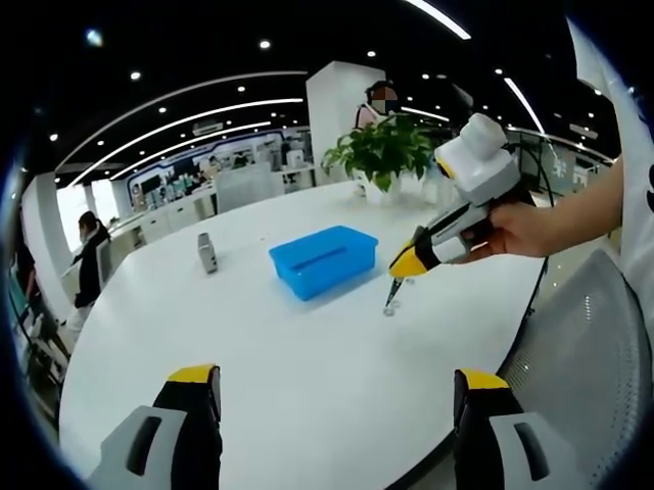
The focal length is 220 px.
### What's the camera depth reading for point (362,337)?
26.3 centimetres

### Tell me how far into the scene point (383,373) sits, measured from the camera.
21.4 centimetres

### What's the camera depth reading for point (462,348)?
22.2 centimetres

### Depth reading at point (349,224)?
61.4 centimetres

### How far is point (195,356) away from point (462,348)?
35.9 centimetres

